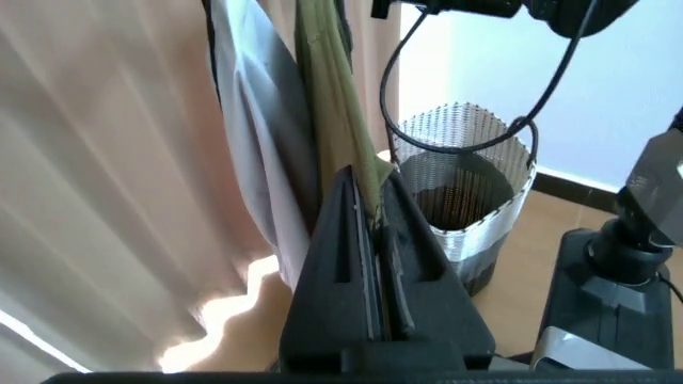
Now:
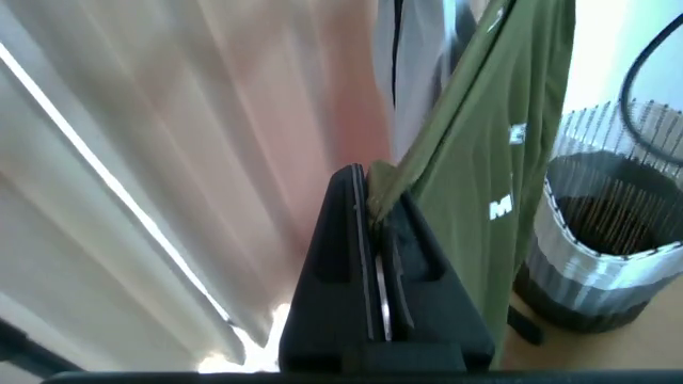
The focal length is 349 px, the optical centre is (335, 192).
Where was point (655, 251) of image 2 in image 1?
[482, 220]
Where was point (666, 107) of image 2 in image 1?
[477, 107]
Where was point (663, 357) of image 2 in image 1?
[512, 305]
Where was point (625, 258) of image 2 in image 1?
[463, 231]
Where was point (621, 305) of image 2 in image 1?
[474, 271]
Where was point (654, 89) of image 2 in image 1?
[471, 93]
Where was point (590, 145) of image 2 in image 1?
[434, 143]
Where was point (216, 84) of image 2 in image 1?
[46, 127]
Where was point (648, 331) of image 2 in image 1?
[500, 287]
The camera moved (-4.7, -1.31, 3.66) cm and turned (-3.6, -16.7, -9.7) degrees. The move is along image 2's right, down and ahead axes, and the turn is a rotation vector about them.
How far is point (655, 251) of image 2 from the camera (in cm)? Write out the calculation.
In image 1: (482, 220)
Lens distortion: too large to triangulate
Depth ≈ 57.6 cm
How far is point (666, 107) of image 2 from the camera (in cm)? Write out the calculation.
In image 1: (477, 107)
Lens distortion: too large to triangulate
Depth ≈ 81.5 cm
